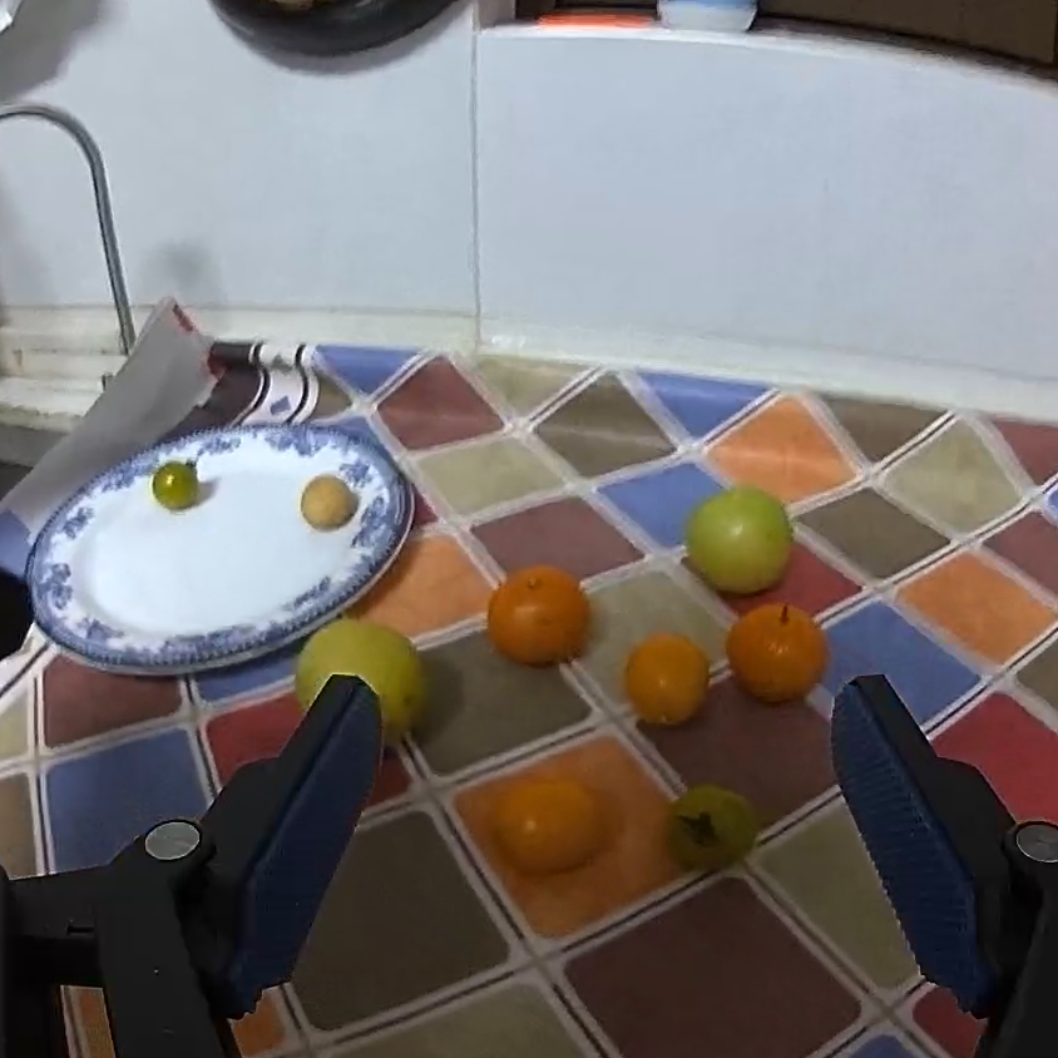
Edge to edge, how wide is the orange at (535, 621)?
~4.2 cm
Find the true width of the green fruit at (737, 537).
~4.9 cm
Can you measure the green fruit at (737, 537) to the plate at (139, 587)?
~29.6 cm
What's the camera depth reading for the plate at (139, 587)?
~33.8 cm
